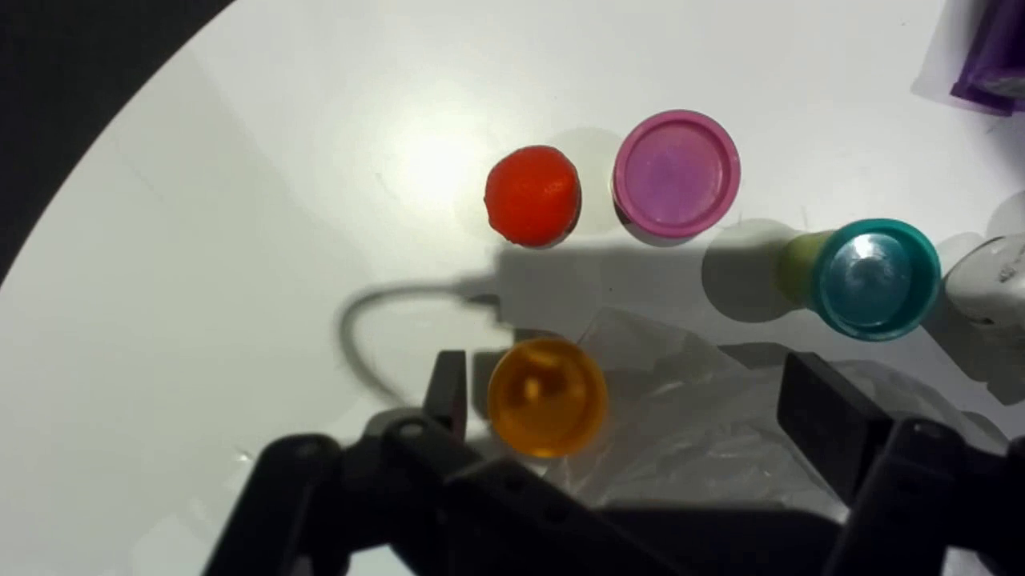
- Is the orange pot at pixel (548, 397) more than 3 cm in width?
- yes
